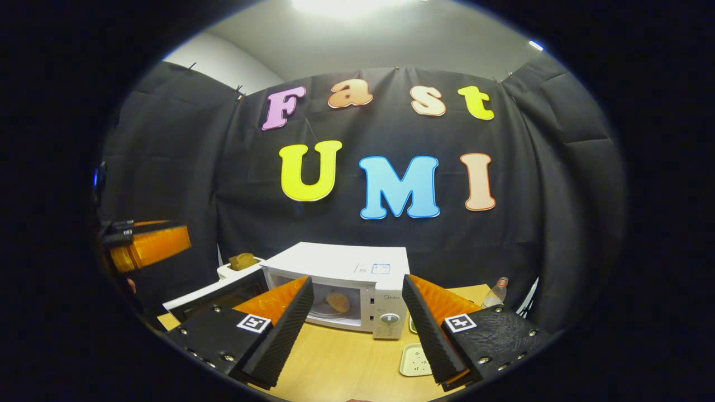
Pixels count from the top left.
[request] Has the white microwave at pixel column 342, row 267 got more than 0.7 m of space between it and the camera? Reply YES or NO.
[reply] NO
[request] Has pixel column 334, row 216 got more than 0.4 m of space between it and the camera? Reply YES or NO.
[reply] YES
[request] Has pixel column 355, row 198 got more than 2 m of space between it and the camera? Reply YES or NO.
[reply] NO
[request] Has pixel column 306, row 73 got more than 1 m of space between it and the camera? Reply YES or NO.
[reply] YES
[request] Has pixel column 427, row 176 got more than 0.42 m of space between it and the camera? Reply YES or NO.
[reply] YES
[request] Has pixel column 384, row 334 got more than 0.2 m of space between it and the camera? Reply YES or NO.
[reply] YES
